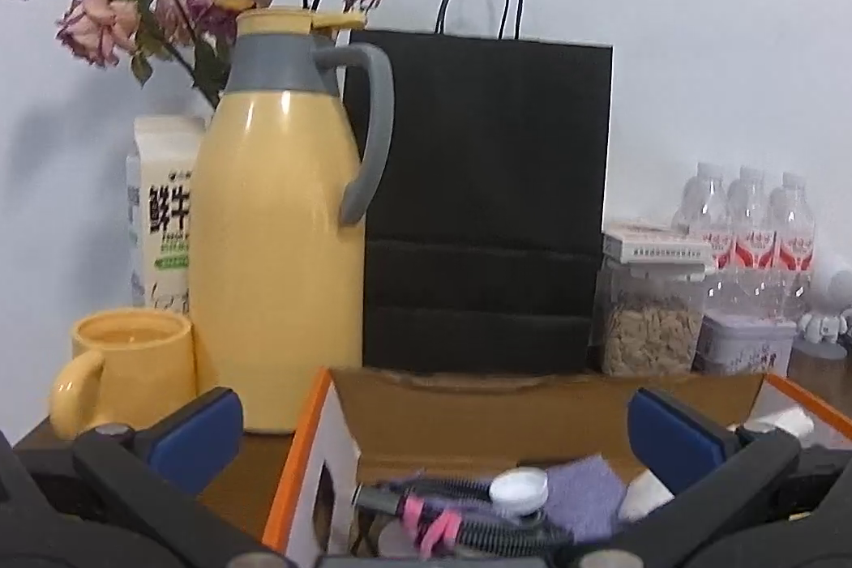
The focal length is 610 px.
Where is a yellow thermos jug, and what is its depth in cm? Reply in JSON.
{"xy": [285, 190], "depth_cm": 40.6}
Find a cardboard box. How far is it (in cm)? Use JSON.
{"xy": [366, 424], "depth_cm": 38.7}
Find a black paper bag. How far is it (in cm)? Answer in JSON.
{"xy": [483, 219], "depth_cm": 56.4}
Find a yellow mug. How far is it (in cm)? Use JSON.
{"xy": [127, 373], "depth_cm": 37.1}
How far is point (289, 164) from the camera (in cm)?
40.8
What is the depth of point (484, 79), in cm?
54.9
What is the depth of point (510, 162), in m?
0.556
